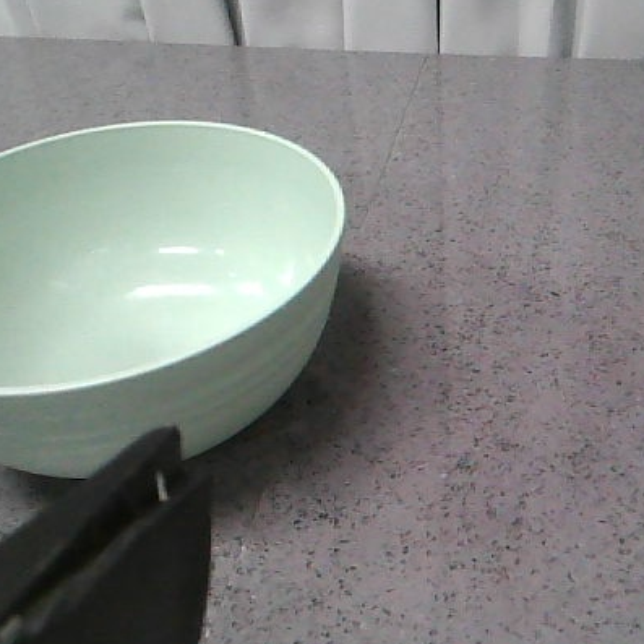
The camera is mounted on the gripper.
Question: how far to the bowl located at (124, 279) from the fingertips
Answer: 34.7 cm

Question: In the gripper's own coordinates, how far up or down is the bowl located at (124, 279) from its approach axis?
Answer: down: 8.7 cm

